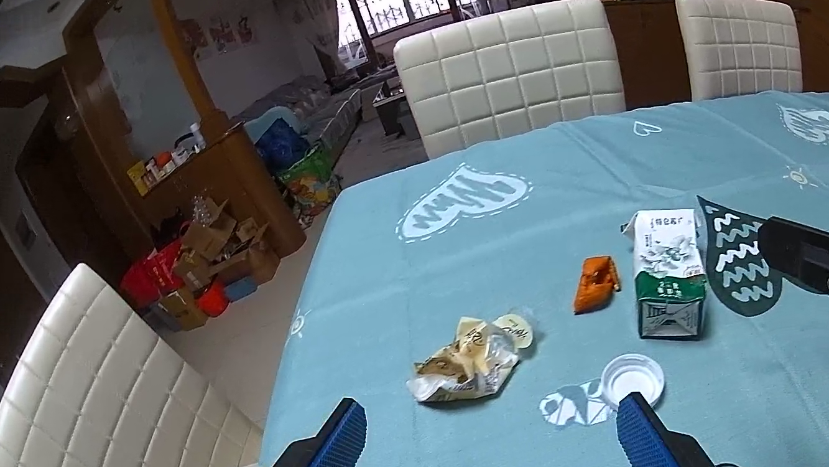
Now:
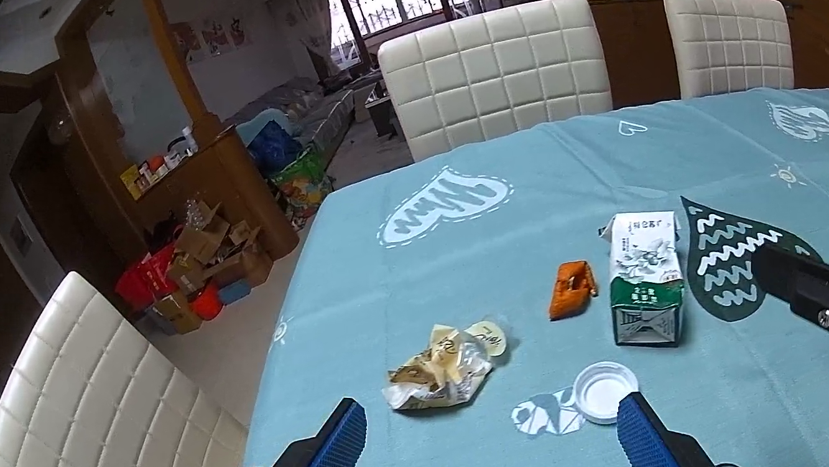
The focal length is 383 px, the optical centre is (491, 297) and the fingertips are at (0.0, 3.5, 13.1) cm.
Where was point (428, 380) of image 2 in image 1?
[455, 372]
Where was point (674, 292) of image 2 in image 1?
[697, 287]
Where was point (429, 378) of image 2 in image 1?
[457, 369]
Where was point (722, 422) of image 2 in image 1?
[744, 413]
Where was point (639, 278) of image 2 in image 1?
[663, 273]
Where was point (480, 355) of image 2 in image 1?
[507, 347]
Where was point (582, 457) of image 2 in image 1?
[609, 448]
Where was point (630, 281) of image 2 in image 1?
[655, 276]
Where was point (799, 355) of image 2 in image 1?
[813, 349]
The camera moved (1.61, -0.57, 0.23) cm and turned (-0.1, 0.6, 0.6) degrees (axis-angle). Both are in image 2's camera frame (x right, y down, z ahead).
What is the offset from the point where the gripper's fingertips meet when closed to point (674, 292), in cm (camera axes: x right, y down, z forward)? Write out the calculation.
In image 1: (697, 287)
Lens distortion: too large to triangulate
Depth ≈ 22.5 cm
Right of the camera ≈ 11.7 cm
Down from the camera ≈ -0.3 cm
From the fingertips = (right, down, depth) - fingertips = (11.7, -0.3, 22.5) - (0.0, 3.5, 13.1) = (11.7, -3.8, 9.4) cm
Between the fingers? no
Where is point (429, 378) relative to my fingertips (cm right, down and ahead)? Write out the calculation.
In image 1: (457, 369)
Lens distortion: small
With the camera's turn undone = (457, 369) rotated by (0.1, -0.6, -0.6) degrees = (454, 369)
Shift in x = 454 - 429 = 25 px
Pixels from centre = 454 - 491 = -37 px
Depth = (focal length · move right - pixels from centre · move ahead) / shift = (383 · 1.61 - (-37) · 0.23) / 25 = (616.63 - (-8.51)) / 25 = 625.14 / 25 = 25.0 cm
Right of the camera ≈ -4.2 cm
Down from the camera ≈ 5.4 cm
From the fingertips = (right, down, depth) - fingertips = (-4.2, 5.4, 25.0) - (0.0, 3.5, 13.1) = (-4.2, 1.9, 11.9) cm
Between the fingers? no
